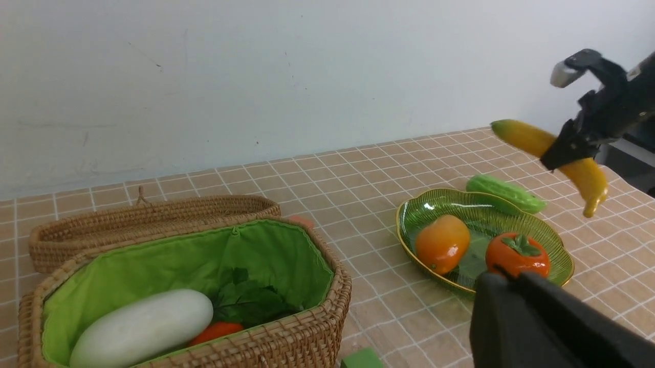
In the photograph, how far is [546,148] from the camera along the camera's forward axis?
0.62 meters

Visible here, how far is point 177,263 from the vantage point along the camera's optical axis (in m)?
0.47

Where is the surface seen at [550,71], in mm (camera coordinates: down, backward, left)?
(-285, -1121, -530)

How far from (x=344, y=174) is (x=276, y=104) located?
174 millimetres

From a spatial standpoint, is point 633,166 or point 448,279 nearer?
point 448,279

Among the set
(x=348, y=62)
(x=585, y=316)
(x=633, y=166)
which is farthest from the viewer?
(x=633, y=166)

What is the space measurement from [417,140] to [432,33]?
224mm

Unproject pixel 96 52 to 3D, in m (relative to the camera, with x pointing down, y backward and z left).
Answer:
(-0.188, -0.636, 0.319)

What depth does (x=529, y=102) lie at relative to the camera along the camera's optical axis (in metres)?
1.15

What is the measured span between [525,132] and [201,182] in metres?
0.50

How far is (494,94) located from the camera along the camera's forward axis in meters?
1.07

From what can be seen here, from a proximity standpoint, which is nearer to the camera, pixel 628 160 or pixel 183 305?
pixel 183 305

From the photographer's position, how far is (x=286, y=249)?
0.51m

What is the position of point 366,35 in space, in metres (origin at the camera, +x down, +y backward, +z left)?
(-0.273, -0.819, -0.064)

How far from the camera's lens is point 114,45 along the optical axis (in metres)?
0.64

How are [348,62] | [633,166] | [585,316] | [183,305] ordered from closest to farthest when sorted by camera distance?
[585,316] < [183,305] < [348,62] < [633,166]

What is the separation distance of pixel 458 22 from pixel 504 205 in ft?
1.27

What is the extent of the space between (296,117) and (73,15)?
37.2 cm

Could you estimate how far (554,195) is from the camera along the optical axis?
870 millimetres

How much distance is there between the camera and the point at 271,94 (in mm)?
791

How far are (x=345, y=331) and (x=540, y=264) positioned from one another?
0.26 meters

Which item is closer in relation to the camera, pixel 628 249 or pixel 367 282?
pixel 367 282

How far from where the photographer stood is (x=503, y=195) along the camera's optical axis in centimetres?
77.5
